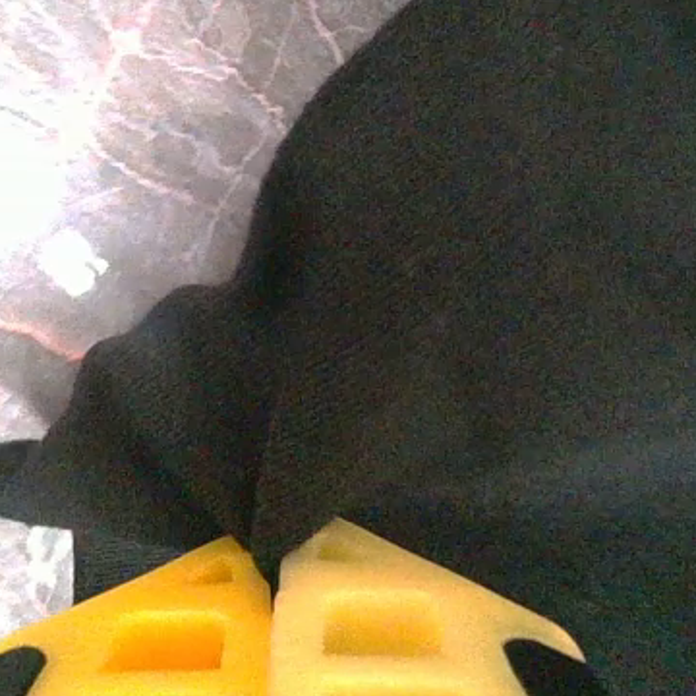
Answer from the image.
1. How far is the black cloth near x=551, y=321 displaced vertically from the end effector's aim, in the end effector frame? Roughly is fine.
2 cm up
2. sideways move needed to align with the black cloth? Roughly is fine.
4 cm to the right
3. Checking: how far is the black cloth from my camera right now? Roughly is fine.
11 cm
